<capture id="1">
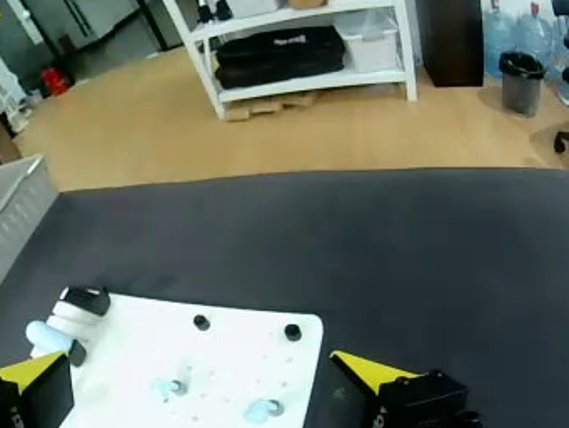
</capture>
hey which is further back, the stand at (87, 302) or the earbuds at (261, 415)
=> stand
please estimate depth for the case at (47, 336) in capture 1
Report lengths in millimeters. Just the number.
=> 258
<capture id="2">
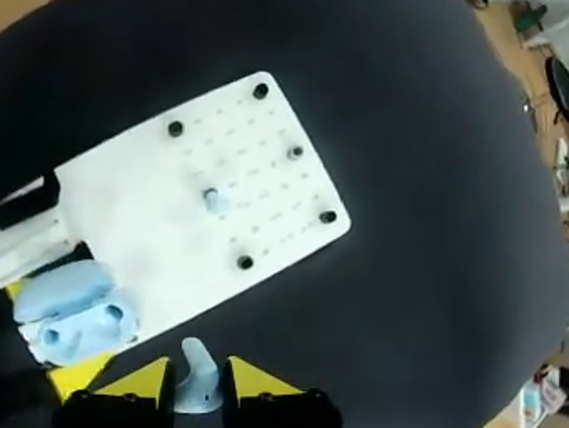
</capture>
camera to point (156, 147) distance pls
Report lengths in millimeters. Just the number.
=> 269
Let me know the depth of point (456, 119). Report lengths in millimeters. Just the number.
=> 369
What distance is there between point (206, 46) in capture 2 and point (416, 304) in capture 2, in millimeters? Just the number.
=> 318
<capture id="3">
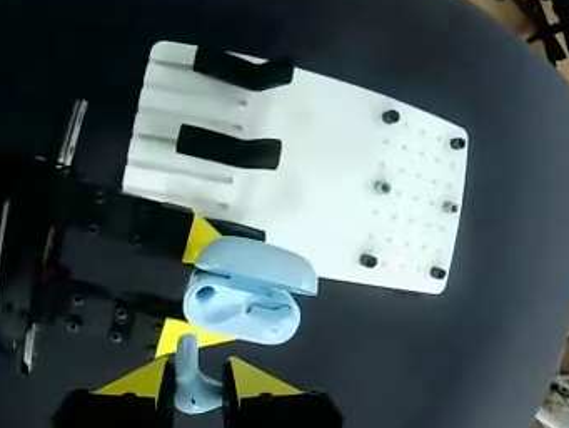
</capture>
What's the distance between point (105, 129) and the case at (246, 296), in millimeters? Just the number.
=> 180
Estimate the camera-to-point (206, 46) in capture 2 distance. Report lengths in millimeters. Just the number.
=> 294
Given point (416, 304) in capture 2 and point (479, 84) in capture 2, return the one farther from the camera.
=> point (479, 84) in capture 2
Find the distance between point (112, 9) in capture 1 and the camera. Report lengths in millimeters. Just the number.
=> 2975
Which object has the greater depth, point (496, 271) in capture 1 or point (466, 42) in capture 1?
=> point (466, 42) in capture 1
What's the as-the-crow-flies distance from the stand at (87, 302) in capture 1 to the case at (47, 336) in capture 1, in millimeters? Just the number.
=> 59
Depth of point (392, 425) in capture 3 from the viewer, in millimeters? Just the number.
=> 323
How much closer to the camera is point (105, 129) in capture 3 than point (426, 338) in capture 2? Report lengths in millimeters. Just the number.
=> 97
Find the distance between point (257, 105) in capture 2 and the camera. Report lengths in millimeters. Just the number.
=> 296
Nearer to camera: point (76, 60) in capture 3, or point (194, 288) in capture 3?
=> point (194, 288) in capture 3
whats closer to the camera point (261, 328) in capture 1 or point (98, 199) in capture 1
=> point (261, 328) in capture 1
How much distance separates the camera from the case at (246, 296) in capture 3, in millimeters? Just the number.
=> 139
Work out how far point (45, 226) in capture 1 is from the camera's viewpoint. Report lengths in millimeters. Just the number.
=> 467
